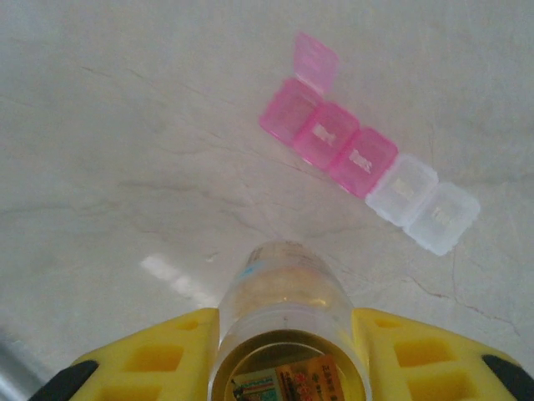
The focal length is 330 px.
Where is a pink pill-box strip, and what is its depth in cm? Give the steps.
Location: (397, 185)
Edge pixels: (285, 80), (472, 220)
Size in pixels = sqrt((472 - 285)^2 + (220 - 80)^2) = 234 px
True size ≈ 14.3 cm
Distance from the camera = focal length * true size / size in pixels = 330 * 14.3 / 234 = 20.2 cm
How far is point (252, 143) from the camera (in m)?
0.24
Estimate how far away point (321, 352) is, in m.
0.08
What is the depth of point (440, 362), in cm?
6.1
